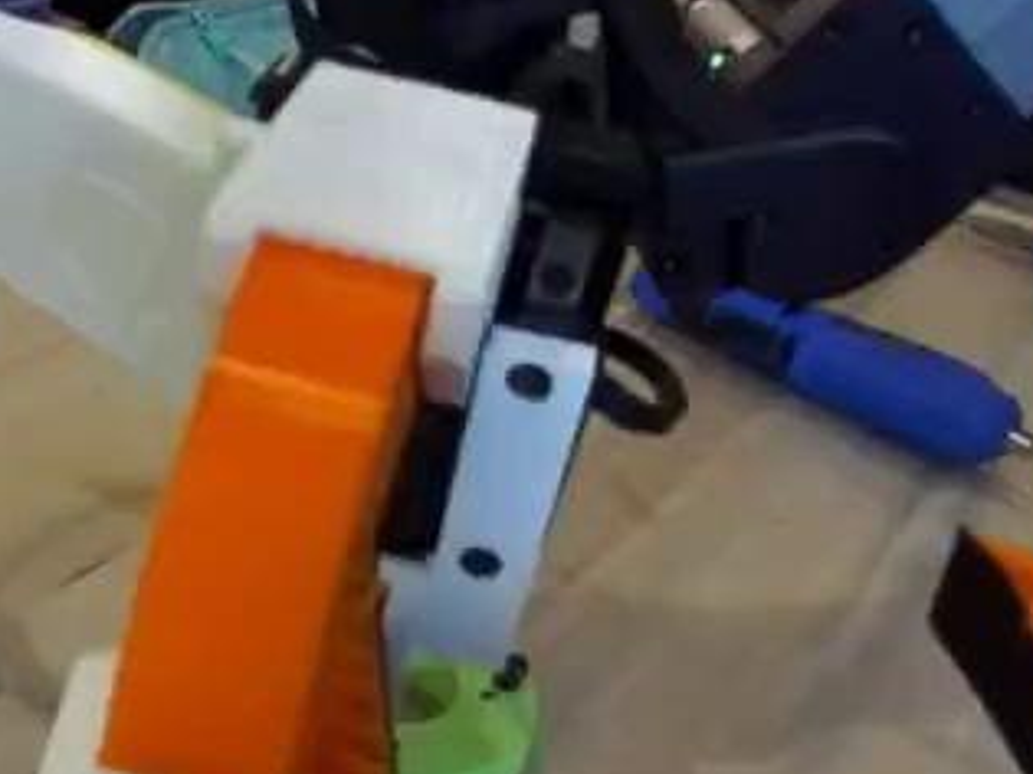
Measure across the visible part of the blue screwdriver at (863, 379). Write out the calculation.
Actual span ≈ 4.0 cm
Edge pixels: (846, 416), (884, 336)
Apparent span = √((884 - 846)² + (416 - 336)²) = 89 px
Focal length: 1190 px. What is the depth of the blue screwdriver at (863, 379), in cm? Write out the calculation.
Depth = focal length · actual span / apparent span = 1190 · 4.0 / 89 = 53.5 cm
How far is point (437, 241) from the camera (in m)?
0.118
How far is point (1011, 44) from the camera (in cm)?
24.8
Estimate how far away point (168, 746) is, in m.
0.078
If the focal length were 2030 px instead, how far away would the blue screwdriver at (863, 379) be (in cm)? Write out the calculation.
Depth = focal length · actual span / apparent span = 2030 · 4.0 / 89 = 91.2 cm
